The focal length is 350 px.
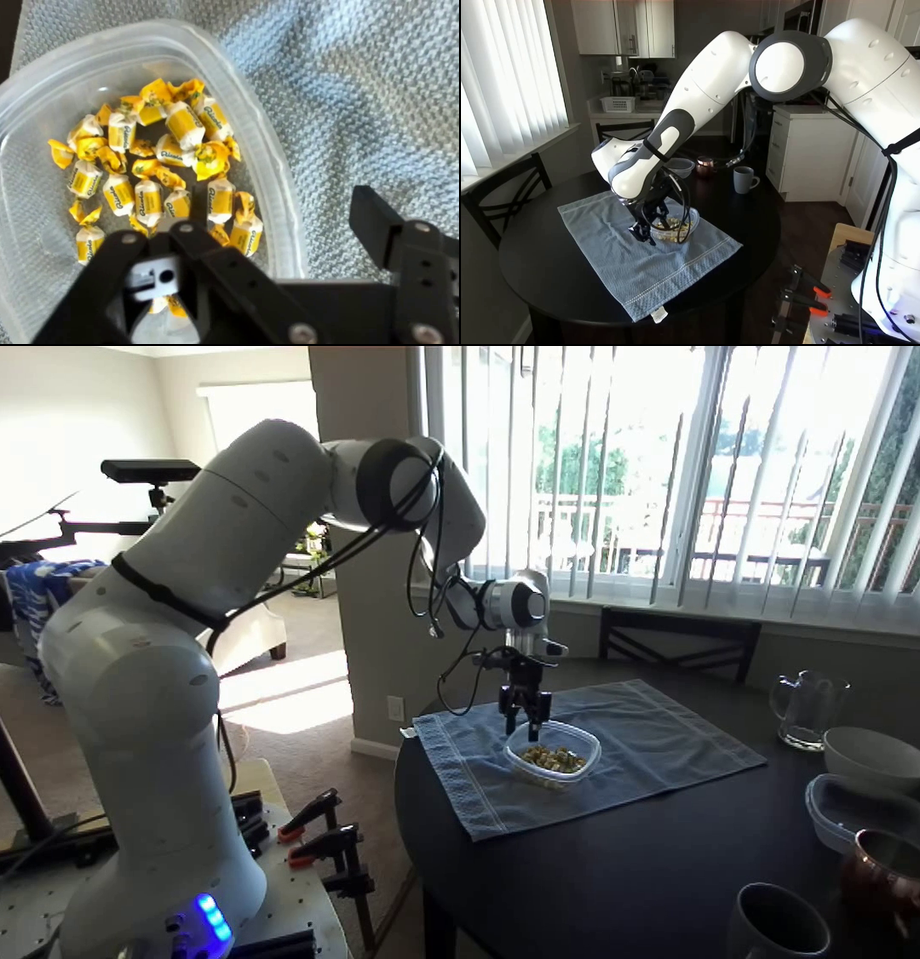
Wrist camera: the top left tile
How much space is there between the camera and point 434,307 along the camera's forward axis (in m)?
0.08

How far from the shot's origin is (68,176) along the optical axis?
0.23 m

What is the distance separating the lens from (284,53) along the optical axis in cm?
18.9

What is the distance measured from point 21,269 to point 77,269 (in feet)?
0.11

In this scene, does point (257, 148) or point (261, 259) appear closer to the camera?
point (257, 148)

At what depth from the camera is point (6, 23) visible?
0.24 m

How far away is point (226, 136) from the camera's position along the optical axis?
195mm

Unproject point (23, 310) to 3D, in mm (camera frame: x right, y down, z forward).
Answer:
(-131, 88, 218)

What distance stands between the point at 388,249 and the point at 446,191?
0.06 meters

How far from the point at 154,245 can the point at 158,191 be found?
0.09 m

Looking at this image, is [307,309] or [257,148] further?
[257,148]

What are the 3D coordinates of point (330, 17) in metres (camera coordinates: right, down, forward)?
(0.051, -0.079, 0.181)

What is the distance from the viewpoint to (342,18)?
18.0 centimetres

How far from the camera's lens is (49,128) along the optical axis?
0.722 ft

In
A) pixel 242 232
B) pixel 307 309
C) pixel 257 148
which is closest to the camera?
pixel 307 309

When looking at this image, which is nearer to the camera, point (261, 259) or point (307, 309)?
point (307, 309)

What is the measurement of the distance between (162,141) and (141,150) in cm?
1.4

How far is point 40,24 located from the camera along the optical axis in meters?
0.23

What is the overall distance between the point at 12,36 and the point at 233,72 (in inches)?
6.92

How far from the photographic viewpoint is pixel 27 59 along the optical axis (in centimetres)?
23.9

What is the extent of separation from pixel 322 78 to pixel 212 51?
0.192 ft

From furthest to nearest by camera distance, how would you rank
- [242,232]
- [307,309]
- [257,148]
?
[242,232]
[257,148]
[307,309]

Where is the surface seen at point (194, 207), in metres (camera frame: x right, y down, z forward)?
(-0.014, 0.015, 0.144)
